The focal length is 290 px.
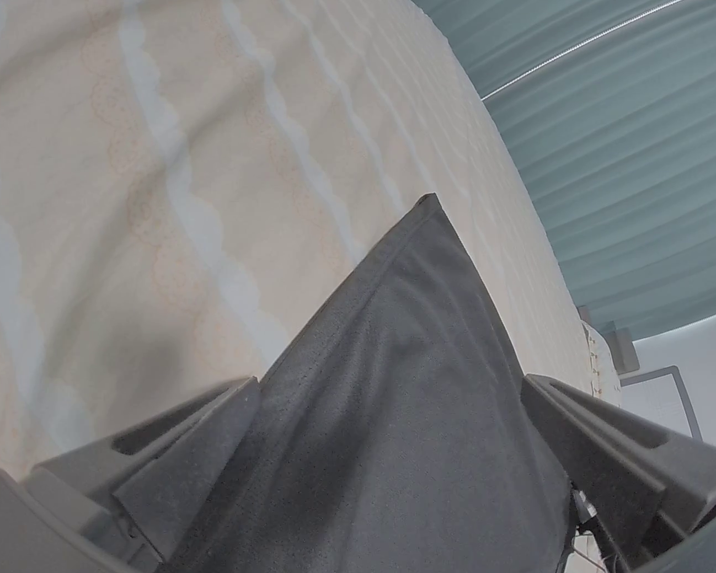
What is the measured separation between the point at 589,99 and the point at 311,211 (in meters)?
1.539

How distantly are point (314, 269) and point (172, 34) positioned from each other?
144 millimetres

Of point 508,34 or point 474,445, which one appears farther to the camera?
point 508,34

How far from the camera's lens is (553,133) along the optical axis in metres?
1.060

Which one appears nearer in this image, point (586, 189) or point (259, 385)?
point (259, 385)

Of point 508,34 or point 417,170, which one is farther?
point 508,34

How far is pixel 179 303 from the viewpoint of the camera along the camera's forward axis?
3.64 inches

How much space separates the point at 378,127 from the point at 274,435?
23.0 centimetres

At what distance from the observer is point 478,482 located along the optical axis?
186 millimetres

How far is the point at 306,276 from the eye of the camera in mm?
135

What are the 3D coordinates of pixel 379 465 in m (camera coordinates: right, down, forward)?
(0.009, 0.090, 0.134)

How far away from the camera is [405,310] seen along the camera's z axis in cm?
17.9

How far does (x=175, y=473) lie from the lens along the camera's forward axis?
0.188 feet

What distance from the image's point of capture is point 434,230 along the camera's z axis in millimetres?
230

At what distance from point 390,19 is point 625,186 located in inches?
55.16

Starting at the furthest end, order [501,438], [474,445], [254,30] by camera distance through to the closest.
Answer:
[501,438] → [474,445] → [254,30]

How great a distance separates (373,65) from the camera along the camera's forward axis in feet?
0.828

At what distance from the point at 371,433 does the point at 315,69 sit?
9.32 inches

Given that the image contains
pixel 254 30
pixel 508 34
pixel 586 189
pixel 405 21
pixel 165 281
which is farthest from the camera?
pixel 586 189

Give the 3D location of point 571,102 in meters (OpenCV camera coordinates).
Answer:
(0.992, -0.833, 0.936)

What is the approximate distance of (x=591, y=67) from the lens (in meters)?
0.796

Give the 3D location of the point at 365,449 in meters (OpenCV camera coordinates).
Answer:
(0.002, 0.079, 0.131)

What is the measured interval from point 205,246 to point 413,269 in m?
0.135
